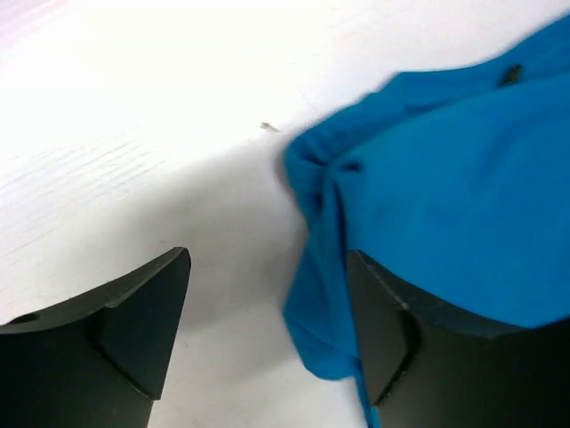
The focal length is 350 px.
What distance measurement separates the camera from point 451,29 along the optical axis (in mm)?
199

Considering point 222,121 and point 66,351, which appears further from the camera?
point 222,121

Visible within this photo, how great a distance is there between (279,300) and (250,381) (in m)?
0.058

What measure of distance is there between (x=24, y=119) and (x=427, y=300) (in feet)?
0.626

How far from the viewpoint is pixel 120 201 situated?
0.603 ft

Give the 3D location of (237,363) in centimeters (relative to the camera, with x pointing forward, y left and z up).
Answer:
(22.1, 2.6, -9.2)

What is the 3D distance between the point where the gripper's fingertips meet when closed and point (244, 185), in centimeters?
5.9

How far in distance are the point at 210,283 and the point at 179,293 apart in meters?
0.064

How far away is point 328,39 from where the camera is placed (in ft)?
0.613

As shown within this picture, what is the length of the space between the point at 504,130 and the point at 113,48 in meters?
0.227

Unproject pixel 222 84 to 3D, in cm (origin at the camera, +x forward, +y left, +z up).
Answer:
(18.1, 2.9, 6.9)

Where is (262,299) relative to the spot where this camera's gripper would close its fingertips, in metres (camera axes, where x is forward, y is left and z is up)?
(0.064, 0.004, -0.033)

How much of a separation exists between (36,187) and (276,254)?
0.131 m

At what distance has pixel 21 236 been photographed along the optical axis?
17.8 cm

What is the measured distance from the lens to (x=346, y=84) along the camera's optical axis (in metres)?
0.194

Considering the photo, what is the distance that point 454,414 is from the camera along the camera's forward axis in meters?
0.064

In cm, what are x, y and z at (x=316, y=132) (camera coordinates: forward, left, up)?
(19.2, -2.1, 4.7)

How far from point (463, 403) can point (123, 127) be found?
0.584ft

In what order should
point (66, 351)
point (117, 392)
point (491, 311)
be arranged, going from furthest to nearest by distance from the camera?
point (491, 311) → point (117, 392) → point (66, 351)

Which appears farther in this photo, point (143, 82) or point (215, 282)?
point (215, 282)

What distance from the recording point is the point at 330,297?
193 millimetres

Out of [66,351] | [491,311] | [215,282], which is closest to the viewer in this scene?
[66,351]

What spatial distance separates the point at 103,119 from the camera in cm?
17.3

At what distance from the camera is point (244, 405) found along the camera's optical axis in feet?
0.751

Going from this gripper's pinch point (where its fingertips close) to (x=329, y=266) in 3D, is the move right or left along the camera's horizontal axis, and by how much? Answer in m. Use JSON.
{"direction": "right", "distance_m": 0.033}

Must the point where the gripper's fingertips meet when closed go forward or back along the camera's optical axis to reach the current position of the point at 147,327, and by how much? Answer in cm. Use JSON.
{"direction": "back", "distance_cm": 4.2}
